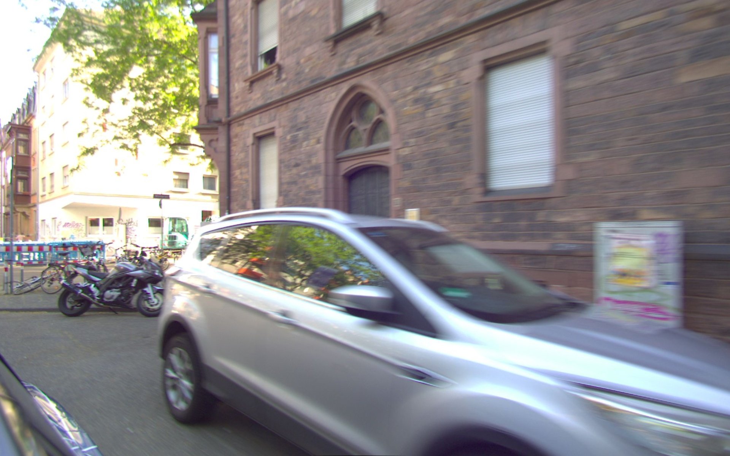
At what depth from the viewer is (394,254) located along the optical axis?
3.46 metres

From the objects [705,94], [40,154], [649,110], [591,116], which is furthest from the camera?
[40,154]

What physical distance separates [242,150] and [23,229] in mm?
37646

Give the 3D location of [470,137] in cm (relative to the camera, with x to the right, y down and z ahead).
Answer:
(179, -141, 615)

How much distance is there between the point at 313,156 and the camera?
8611 mm

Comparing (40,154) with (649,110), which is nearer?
(649,110)

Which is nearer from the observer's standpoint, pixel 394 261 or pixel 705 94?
pixel 394 261

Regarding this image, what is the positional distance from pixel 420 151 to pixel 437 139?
367 millimetres

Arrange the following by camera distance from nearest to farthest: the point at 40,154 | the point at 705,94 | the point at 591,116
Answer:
the point at 705,94 < the point at 591,116 < the point at 40,154

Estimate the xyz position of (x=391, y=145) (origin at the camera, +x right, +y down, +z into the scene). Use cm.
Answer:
(61, -152, 733)

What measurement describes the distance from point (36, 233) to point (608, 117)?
38629 millimetres

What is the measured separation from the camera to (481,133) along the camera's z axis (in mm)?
6027

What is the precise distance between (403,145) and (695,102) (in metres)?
4.03

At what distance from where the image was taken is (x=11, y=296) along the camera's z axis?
30.2ft

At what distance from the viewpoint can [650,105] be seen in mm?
4646

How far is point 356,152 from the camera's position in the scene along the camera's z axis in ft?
26.2

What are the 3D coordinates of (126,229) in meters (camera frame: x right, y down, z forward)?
(-15.41, 0.19, 25.08)

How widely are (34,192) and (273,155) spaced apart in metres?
33.1

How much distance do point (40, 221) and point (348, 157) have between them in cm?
3307

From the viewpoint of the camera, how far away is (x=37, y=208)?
30.4 metres

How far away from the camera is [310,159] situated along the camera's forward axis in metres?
8.68

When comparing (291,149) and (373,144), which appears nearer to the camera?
(373,144)

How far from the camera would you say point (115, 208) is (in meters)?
25.1
